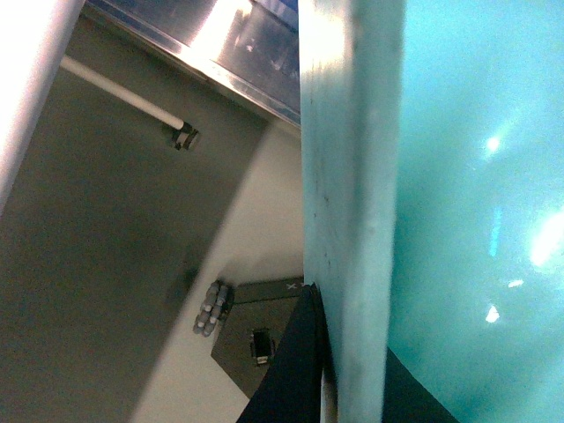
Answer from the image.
Is pixel (500,382) nearer the camera than pixel (341,128) is? Return a boolean. False
For this image, determine the depth of pixel (530,335). Report lengths in centimetres. Round it. Leave out the unit. 15
Tell me how far into the scene pixel (506,394) sits, measured from the camera. Report lengths in centimetres. Round it. Leave out the unit. 15
How far back from the lens is pixel (542,324), in centimetres? Round it. Leave out the unit. 15
What's the distance to pixel (518,181) from the camera position, in centimetres? Round it. Leave out the unit. 15
What's the depth of pixel (462,281) in this frame, in centimetres? Round it. Leave out the unit. 15
